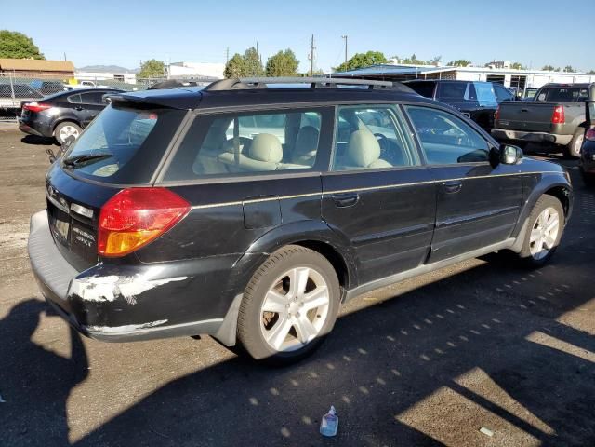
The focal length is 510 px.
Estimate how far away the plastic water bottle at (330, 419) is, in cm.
263.3
